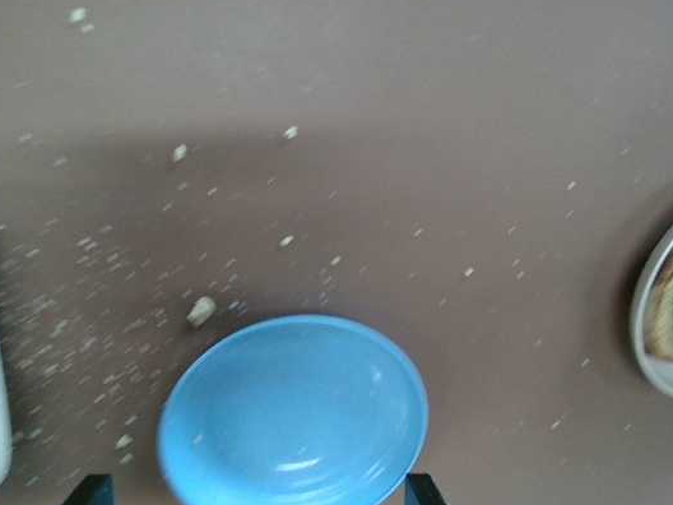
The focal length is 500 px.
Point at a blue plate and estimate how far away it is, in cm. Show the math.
Position in the image: (295, 425)
Edge pixels: (163, 470), (422, 384)
Size in the image = √((422 - 163)² + (470 - 384)²) = 273 px
Actual size ≈ 20.0 cm
Depth = focal length · actual size / size in the image = 500 · 20.0 / 273 = 36.6 cm
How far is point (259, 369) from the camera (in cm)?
35.6
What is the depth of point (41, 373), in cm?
34.0
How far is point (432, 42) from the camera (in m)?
0.30
